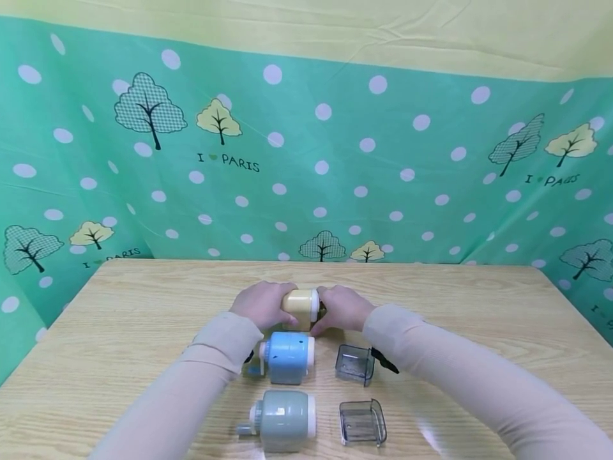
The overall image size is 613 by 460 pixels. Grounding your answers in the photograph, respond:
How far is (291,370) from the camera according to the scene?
42.1 centimetres

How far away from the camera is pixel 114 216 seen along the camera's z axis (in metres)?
0.636

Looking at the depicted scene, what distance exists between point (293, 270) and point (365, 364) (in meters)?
0.259

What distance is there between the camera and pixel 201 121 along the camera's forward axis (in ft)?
1.605

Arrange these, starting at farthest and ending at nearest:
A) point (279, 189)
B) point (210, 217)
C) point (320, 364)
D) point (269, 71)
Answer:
point (210, 217), point (279, 189), point (320, 364), point (269, 71)

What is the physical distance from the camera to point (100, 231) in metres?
0.629

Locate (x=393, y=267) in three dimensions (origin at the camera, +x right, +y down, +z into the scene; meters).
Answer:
(0.199, 0.095, 0.680)

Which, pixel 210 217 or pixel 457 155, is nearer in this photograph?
pixel 457 155

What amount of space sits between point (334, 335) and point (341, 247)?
0.207 m

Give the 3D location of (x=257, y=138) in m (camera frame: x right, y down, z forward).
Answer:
(-0.081, -0.168, 0.493)

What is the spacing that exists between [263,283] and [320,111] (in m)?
0.314

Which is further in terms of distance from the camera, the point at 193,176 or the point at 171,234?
the point at 171,234

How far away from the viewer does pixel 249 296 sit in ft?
1.444

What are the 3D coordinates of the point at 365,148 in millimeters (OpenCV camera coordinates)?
(101, -154, 507)

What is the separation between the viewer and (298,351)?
0.418 metres

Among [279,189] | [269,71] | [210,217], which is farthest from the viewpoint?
[210,217]

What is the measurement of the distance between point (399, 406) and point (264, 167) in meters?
0.464

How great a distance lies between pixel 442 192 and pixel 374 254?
20.6 centimetres

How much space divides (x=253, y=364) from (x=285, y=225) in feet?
0.946

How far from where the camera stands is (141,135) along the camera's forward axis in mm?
493

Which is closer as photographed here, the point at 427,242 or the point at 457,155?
the point at 457,155

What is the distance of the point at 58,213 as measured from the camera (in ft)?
1.855

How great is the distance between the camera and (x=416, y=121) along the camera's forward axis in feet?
1.549
